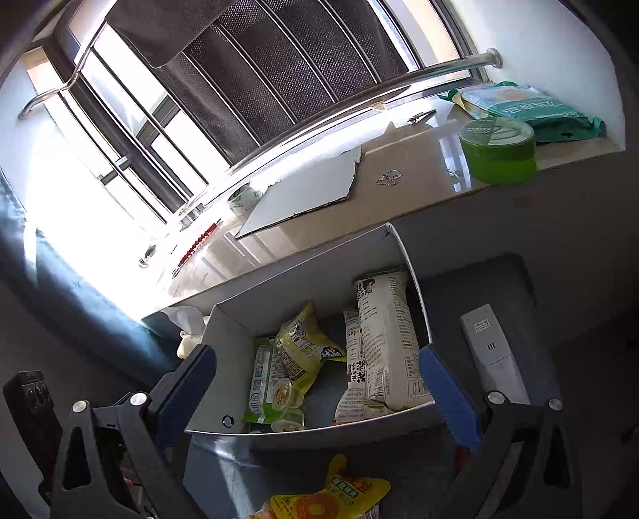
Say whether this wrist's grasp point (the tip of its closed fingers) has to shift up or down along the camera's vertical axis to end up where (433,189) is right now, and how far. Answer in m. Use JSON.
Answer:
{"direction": "up", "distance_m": 0.144}

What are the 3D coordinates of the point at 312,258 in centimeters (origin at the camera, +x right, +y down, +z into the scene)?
(-0.2, -2.2, 30.6)

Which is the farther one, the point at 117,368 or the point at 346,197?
the point at 117,368

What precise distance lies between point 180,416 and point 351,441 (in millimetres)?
209

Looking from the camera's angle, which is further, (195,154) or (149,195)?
(149,195)

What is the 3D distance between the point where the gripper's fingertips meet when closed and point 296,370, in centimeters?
20.7

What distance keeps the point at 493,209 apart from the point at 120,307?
834 mm

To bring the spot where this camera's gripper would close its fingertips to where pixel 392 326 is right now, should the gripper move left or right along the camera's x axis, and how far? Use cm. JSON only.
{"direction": "right", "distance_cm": 7.9}

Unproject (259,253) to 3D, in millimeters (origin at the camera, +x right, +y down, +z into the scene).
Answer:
(-92, -37, 400)

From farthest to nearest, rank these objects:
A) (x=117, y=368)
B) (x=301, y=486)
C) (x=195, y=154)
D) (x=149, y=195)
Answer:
(x=149, y=195), (x=195, y=154), (x=117, y=368), (x=301, y=486)

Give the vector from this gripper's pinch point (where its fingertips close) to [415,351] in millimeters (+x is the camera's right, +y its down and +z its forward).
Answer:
(99, 38, 92)

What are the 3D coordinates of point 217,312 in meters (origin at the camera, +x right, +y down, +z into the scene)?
(-0.152, 0.058, 0.364)

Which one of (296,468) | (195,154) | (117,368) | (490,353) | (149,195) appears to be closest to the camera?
(490,353)

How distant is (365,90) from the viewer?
48.7 cm

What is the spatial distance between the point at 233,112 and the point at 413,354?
28.86 inches

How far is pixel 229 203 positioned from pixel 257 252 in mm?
278

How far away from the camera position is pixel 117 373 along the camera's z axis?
524mm

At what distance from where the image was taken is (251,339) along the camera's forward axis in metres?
0.41

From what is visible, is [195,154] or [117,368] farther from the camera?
[195,154]

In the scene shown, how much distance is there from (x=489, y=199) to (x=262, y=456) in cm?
45.3

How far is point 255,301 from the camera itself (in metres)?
0.36

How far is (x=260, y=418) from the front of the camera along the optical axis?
311mm

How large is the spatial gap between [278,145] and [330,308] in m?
0.52

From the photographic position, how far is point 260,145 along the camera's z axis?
0.65 m

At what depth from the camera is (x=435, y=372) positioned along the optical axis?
0.09m

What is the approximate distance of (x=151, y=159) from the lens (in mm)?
719

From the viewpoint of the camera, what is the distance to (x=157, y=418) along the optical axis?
5.6 cm
